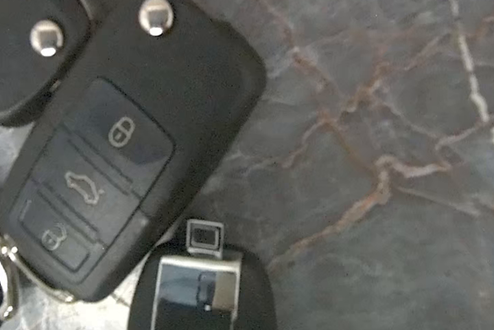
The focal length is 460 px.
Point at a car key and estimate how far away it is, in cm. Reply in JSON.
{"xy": [129, 140], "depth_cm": 8.8}
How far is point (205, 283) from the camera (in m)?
0.092
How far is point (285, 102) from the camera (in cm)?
9.8
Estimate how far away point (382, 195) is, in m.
0.098
